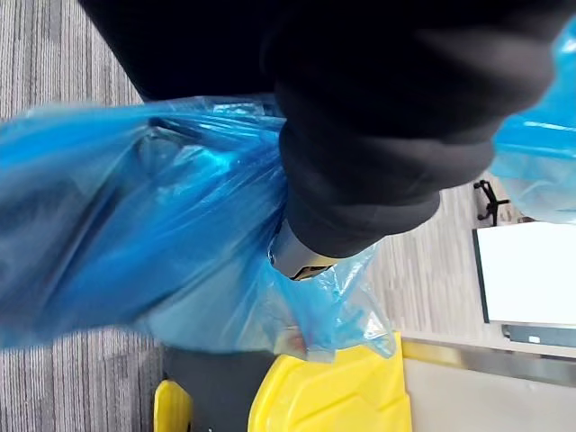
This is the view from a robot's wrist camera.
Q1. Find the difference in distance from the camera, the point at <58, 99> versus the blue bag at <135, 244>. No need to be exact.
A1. 40 cm

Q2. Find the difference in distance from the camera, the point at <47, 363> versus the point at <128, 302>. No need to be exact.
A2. 35 cm

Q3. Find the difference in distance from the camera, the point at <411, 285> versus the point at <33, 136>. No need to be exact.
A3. 112 cm

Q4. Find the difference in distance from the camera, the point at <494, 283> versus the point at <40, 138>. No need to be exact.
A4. 194 cm

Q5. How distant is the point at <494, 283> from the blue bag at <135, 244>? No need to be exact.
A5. 252 cm

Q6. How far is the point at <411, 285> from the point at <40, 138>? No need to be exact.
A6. 132 cm

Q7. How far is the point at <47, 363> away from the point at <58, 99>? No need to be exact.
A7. 49 cm

